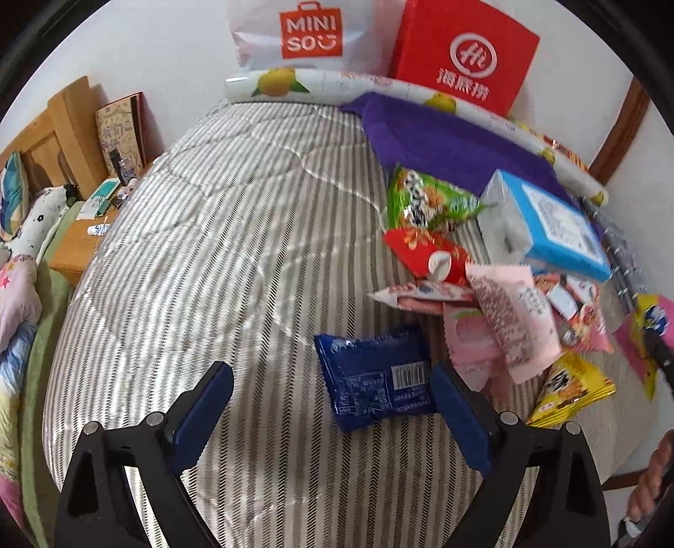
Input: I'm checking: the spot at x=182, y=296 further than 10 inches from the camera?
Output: No
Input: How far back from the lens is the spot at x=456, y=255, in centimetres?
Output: Its depth is about 14.9 centimetres.
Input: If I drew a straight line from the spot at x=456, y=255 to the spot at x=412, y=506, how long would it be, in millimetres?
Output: About 153 millimetres, straight-line.
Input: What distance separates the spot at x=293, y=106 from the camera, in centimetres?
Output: I'd estimate 31.0 centimetres.
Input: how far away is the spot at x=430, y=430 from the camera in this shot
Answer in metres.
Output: Roughly 0.124 metres from the viewpoint.
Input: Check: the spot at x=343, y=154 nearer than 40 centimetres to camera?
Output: Yes
